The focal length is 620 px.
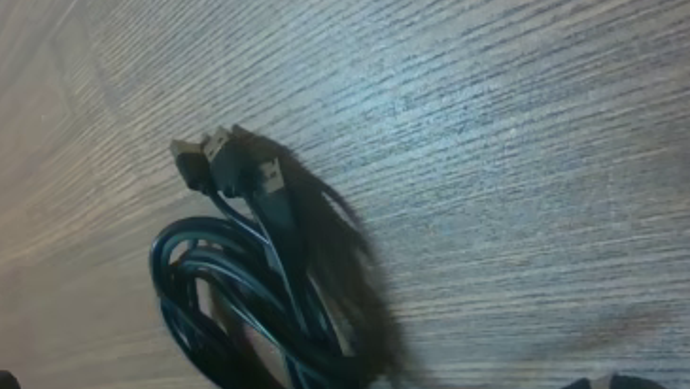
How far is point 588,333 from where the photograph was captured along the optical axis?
6.11 inches

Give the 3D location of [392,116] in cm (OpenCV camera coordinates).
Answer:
(1.3, -2.3, 17.8)

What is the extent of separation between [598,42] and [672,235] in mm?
45

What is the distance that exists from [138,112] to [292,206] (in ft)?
0.34

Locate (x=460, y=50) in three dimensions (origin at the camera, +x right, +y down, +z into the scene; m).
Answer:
(0.030, -0.037, 0.159)

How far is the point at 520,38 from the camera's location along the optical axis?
148 mm

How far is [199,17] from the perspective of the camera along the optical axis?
0.22m

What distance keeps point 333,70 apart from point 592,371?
11.0cm

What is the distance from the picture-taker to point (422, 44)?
0.544ft

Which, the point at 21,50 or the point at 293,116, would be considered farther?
the point at 21,50

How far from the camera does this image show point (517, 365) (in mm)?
171

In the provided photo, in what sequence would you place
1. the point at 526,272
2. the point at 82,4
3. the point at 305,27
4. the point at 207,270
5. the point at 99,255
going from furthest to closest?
the point at 99,255
the point at 82,4
the point at 207,270
the point at 305,27
the point at 526,272

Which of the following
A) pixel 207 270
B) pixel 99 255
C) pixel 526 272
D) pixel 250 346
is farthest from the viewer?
pixel 99 255

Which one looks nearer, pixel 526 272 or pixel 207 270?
pixel 526 272

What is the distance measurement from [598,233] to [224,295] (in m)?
0.12

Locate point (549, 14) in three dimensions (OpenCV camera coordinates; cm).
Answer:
(4.7, -4.2, 14.2)

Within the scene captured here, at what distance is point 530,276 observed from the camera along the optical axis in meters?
0.16

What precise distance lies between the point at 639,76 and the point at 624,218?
32 millimetres

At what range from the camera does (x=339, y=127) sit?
192 millimetres

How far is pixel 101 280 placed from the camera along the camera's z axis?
0.33 metres

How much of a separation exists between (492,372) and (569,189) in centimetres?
6.0

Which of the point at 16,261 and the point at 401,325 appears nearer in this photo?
the point at 401,325

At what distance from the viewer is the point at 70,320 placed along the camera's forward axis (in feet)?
1.21
